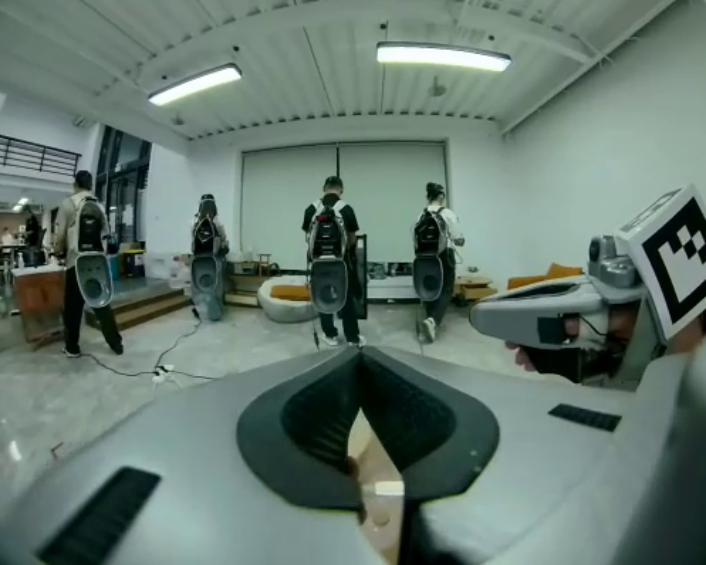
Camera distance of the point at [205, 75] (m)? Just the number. 1.196
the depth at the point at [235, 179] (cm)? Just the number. 321.4
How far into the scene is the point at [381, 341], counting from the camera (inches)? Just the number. 87.2
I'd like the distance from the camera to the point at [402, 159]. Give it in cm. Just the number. 310.4
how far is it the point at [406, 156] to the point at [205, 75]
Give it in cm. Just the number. 302.0
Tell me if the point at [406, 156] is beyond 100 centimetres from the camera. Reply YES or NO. YES.
